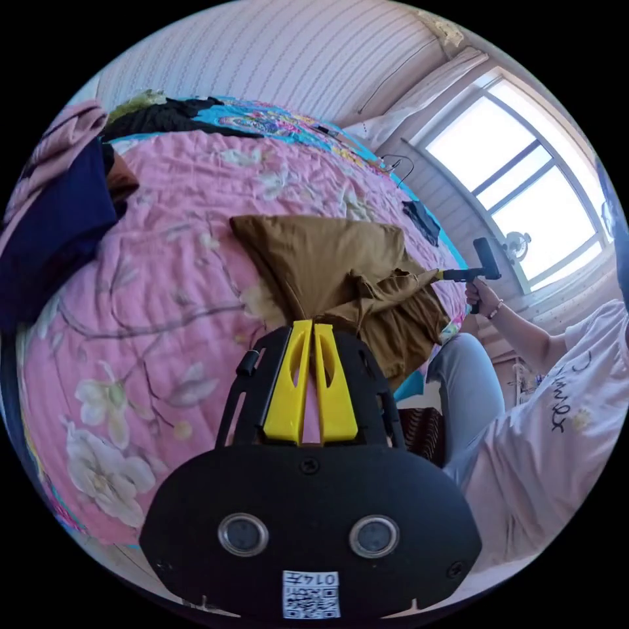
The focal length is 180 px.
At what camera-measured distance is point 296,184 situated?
37.8 cm

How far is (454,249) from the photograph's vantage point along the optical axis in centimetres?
96.8

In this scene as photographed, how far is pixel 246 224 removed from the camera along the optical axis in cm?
23.4

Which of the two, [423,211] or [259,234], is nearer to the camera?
[259,234]

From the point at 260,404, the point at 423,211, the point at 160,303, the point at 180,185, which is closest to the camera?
the point at 260,404

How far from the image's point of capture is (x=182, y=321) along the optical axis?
0.161 meters

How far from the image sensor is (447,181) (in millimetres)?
1192

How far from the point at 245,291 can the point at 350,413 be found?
189mm

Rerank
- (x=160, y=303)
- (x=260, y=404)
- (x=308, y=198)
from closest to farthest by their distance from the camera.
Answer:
(x=260, y=404), (x=160, y=303), (x=308, y=198)

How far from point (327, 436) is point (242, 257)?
0.233 meters

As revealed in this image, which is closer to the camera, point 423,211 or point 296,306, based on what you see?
point 296,306

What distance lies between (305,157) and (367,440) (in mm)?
721

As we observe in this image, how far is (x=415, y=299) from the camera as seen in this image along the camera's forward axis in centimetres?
39.4

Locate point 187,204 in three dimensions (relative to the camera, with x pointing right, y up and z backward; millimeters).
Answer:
(-201, 182, -210)

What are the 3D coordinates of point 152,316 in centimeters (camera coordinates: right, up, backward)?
(-16.7, 0.4, -14.5)

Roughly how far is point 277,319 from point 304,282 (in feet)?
0.215

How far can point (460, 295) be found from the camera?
648 mm

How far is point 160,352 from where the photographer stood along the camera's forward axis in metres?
0.141

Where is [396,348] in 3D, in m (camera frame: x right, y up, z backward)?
(0.137, -0.047, -0.292)

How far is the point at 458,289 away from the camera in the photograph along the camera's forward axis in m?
0.662

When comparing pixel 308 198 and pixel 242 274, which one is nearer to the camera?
pixel 242 274

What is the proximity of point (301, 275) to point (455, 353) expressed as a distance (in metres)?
0.562

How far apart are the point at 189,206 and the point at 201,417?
290 millimetres
